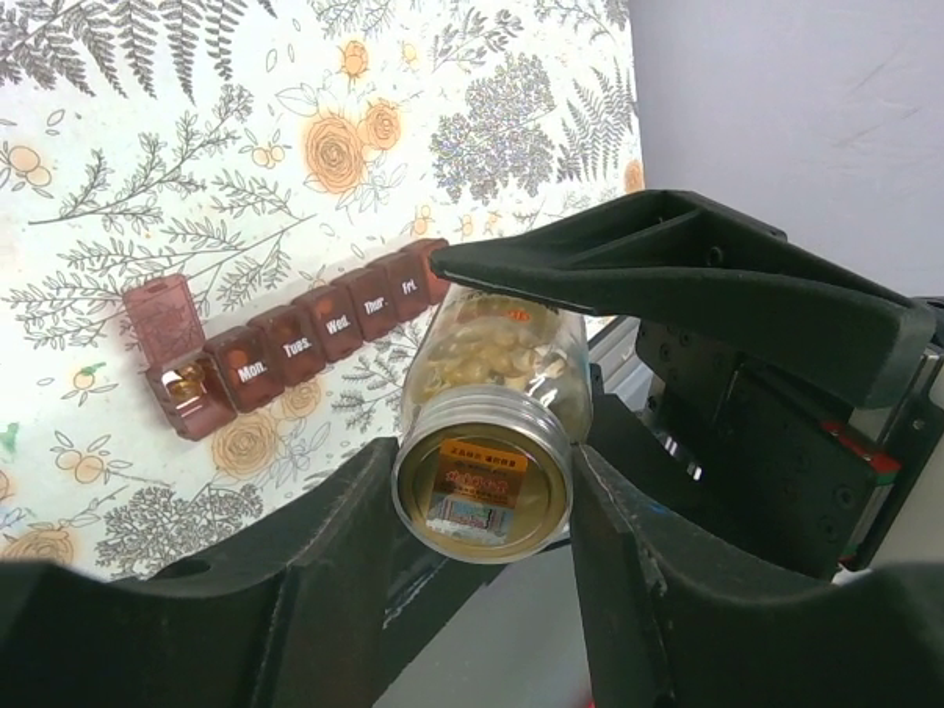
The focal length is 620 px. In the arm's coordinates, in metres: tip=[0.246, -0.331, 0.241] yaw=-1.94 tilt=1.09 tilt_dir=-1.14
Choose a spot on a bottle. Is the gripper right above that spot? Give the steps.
Bottle: at (495, 403)
Spot straight below the gripper: (108, 366)
Gap right in the image ≈ -0.012 m (measured in the arm's xy plane; from this camera angle, the point appears right of the landing spot)
Gap up in the image ≈ 0.017 m (measured in the arm's xy plane; from this camera angle, the point appears below the landing spot)
Image right, in the arm's axes = (cos(yaw), sin(yaw)) = (cos(-1.94), sin(-1.94)) = (-0.361, -0.933)
Image up, in the arm's axes = (-sin(yaw), cos(yaw)) = (0.933, -0.361)
Move = gap right × image right + gap up × image up = -0.012 × (-0.361, -0.933) + 0.017 × (0.933, -0.361) = (0.020, 0.005) m
Goal = tip + move = (0.246, -0.331) + (0.020, 0.005) = (0.266, -0.326) m
Length of the move = √(0.020² + 0.005²) = 0.021 m
Lined up (within 0.02 m)? 0.021 ≥ 0.02, so no
